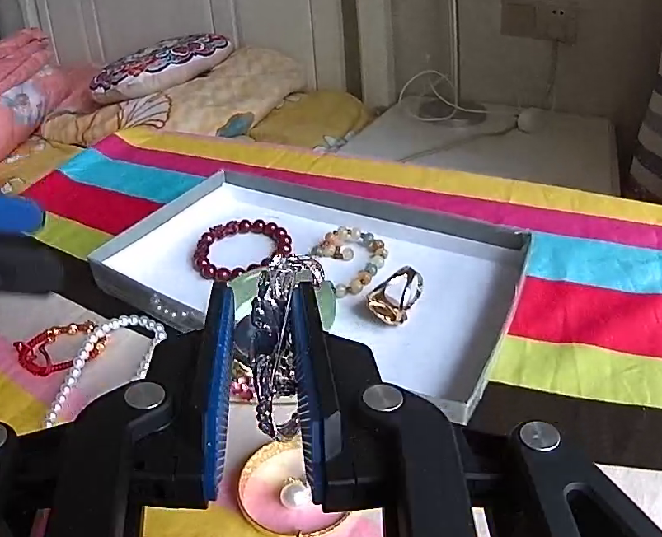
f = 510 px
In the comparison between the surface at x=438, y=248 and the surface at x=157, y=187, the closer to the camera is the surface at x=438, y=248.
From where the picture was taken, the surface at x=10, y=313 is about 13.8 inches away.
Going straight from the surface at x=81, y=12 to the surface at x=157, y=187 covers 56.6 inches.
